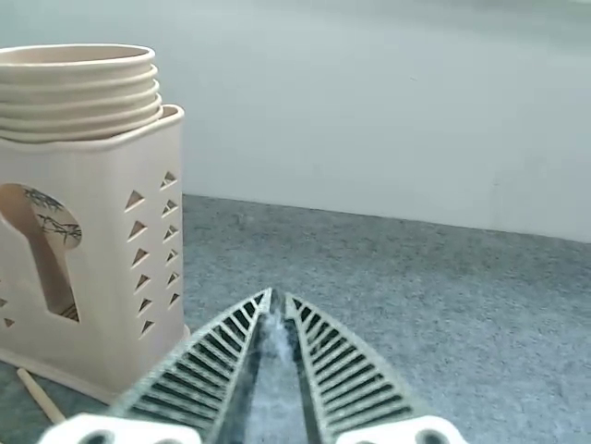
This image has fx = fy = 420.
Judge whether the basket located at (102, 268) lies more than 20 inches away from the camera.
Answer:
no
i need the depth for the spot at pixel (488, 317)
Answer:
13.5 inches
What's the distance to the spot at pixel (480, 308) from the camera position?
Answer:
13.9 inches
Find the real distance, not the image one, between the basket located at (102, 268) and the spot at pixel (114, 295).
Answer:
0.7 inches
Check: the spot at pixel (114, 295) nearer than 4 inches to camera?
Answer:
no
